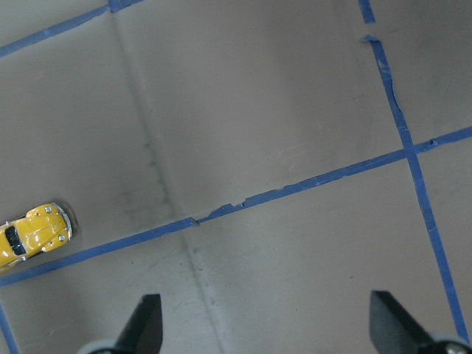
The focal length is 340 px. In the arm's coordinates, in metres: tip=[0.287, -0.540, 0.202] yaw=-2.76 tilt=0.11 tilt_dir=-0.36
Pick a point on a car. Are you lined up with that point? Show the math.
Car: pixel (43, 230)
Where the gripper would land: (265, 227)
Offset right in the picture ≈ -0.227 m
Offset up in the picture ≈ 0.003 m
Picture right, in the arm's axes = (cos(yaw), sin(yaw)) = (cos(-2.76), sin(-2.76)) = (-0.928, -0.372)
Picture up, in the arm's axes = (-sin(yaw), cos(yaw)) = (0.372, -0.928)
Move = offset right · picture right + offset up · picture up = -0.227 · (-0.928, -0.372) + 0.003 · (0.372, -0.928) = (0.212, 0.082) m
New position = tip + move = (0.287, -0.540) + (0.212, 0.082) = (0.499, -0.458) m
Distance to move = √(0.212² + 0.082²) = 0.227 m
Lined up (within 0.02 m)? 0.227 ≥ 0.02, so no
